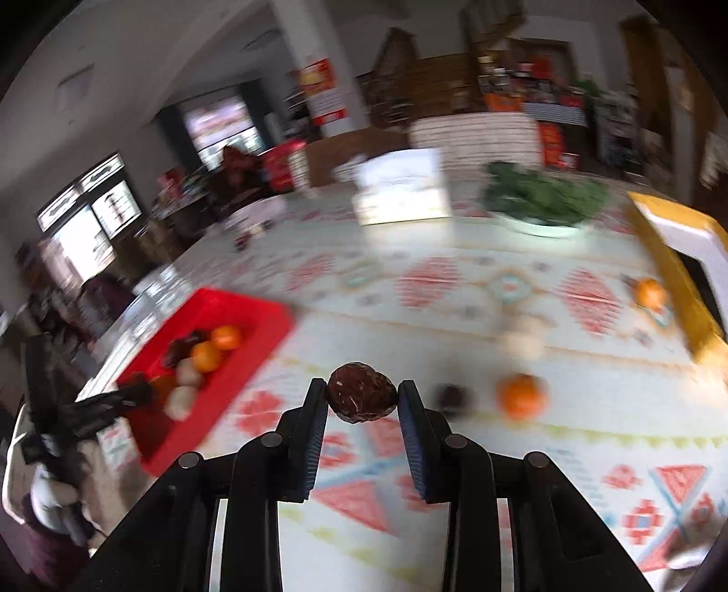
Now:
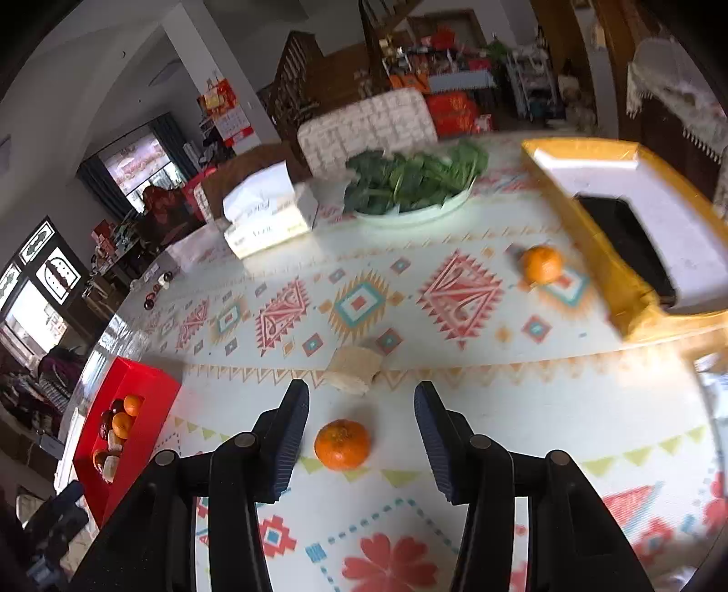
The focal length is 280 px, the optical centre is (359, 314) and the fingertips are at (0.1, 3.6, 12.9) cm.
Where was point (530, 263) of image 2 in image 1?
[641, 290]
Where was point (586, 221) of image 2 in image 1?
[680, 269]
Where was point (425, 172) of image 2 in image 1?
[560, 196]
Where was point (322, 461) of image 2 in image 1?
[503, 408]
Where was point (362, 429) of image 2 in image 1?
[541, 386]
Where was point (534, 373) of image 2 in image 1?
[643, 368]
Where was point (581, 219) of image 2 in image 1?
[676, 267]
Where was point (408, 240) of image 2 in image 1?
[540, 247]
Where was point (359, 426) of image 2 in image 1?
[540, 383]
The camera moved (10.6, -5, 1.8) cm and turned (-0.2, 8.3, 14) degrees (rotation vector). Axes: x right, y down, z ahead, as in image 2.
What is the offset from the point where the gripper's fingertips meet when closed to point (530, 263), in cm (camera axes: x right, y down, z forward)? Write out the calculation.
Match in image 1: (641, 290)
Lens distortion: too large to triangulate
Estimated depth ~ 18.1 cm
Right of the camera ~ 12.9 cm
Down from the camera ~ -3.9 cm
Offset = (right, down, depth) - fingertips = (12.9, -3.9, 18.1) - (0.1, 3.6, 12.9) = (12.8, -7.5, 5.2) cm
If I closed now, would that point be between the fingertips? no
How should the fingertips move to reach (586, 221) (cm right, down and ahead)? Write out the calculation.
Match in image 1: (680, 269)
Lens distortion: too large to triangulate
Estimated depth ~ 15.6 cm
Right of the camera ~ 17.7 cm
Down from the camera ~ -7.3 cm
Offset = (right, down, depth) - fingertips = (17.7, -7.3, 15.6) - (0.1, 3.6, 12.9) = (17.6, -10.9, 2.7) cm
If I closed now, would that point be between the fingertips? no
